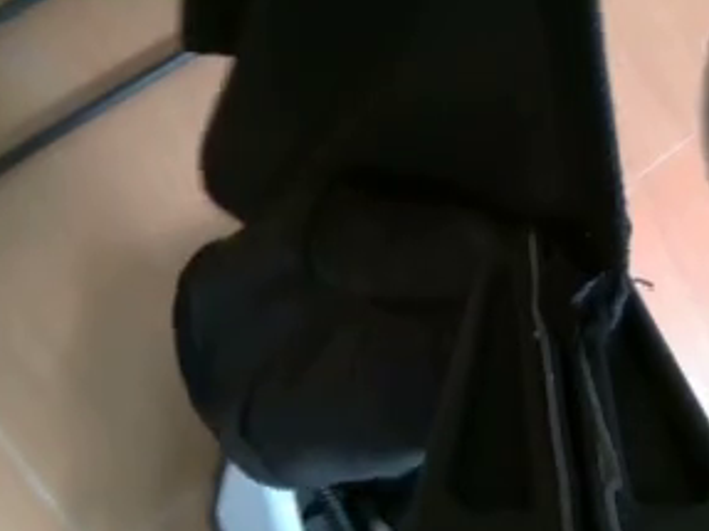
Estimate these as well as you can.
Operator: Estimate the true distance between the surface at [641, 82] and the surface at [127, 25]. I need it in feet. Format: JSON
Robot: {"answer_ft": 2.6}
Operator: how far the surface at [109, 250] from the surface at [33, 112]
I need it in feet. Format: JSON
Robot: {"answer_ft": 0.7}
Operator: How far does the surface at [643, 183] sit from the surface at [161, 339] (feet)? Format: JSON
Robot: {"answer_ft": 2.6}
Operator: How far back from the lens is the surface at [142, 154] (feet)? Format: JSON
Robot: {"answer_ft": 4.0}
